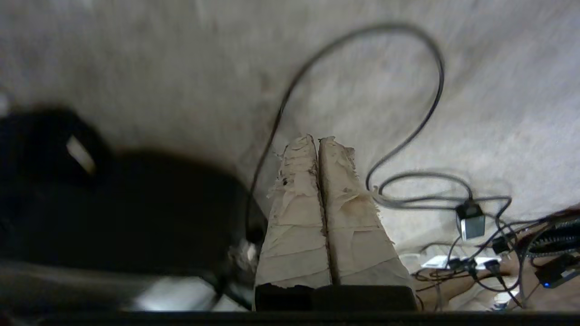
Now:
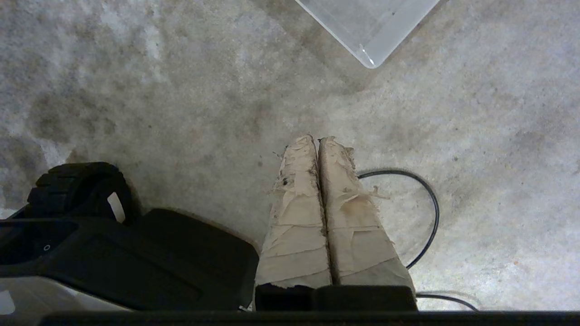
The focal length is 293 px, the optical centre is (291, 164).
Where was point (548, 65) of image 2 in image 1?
out of view
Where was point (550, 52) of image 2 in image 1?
out of view
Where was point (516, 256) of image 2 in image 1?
[518, 127]
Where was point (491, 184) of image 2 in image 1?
[511, 39]
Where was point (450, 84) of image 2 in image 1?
out of view
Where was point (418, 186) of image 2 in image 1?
[421, 48]
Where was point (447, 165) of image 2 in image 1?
[461, 14]
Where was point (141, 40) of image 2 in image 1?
out of view
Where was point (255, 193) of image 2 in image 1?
[216, 73]
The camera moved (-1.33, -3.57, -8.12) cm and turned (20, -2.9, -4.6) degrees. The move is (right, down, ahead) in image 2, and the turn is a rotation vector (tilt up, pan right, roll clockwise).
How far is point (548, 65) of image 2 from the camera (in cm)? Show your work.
In image 1: out of view, so can't triangulate
Estimated depth ~ 37.5 cm
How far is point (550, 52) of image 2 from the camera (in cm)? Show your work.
In image 1: out of view, so can't triangulate
Estimated depth ~ 36.7 cm
